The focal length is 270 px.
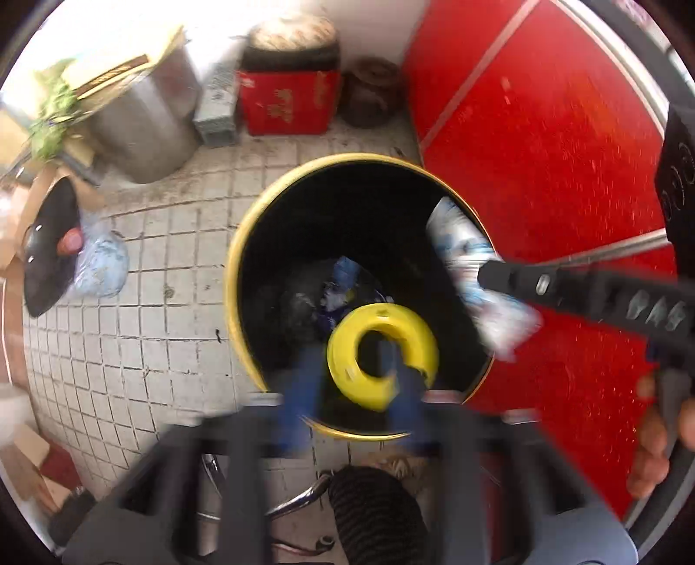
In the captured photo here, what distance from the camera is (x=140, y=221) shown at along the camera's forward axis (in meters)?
0.634

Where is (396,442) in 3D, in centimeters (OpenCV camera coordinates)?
(13.9, 46.2, 66.1)

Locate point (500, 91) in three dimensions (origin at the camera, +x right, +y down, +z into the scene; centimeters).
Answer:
(25.8, -32.1, 30.9)

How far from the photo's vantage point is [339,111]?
0.728m

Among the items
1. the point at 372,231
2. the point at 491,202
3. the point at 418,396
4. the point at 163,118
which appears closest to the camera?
the point at 418,396

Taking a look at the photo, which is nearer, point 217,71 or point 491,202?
point 491,202

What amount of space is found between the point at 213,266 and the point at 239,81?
0.503 metres

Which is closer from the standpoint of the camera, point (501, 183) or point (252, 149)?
point (501, 183)

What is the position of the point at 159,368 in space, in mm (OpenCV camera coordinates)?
(-533, 244, 590)

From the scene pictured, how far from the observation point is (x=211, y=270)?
2.148ft

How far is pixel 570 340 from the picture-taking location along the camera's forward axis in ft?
0.819

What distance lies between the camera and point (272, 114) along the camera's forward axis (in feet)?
2.067

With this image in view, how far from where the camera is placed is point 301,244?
34.1 cm

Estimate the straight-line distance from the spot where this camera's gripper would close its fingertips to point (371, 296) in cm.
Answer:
27.4

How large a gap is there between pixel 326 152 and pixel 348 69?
27.4 cm

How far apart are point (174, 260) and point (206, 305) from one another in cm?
16.6

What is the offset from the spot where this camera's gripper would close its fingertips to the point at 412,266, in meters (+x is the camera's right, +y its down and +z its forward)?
(0.085, -0.056, 0.215)

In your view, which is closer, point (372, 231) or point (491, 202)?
point (372, 231)

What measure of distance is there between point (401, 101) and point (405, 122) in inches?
5.70

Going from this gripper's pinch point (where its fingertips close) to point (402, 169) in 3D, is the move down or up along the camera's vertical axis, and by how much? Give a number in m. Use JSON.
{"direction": "up", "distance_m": 0.140}

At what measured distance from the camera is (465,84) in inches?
15.47

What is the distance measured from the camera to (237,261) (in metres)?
0.181

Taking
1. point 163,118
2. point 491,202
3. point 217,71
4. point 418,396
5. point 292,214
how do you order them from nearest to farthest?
point 418,396 < point 292,214 < point 491,202 < point 163,118 < point 217,71

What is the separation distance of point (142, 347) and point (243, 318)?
674 millimetres

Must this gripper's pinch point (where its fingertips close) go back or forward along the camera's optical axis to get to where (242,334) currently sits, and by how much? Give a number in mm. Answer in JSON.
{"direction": "forward", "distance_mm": 41}

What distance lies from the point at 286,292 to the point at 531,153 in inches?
16.79

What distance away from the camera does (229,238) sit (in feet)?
2.210
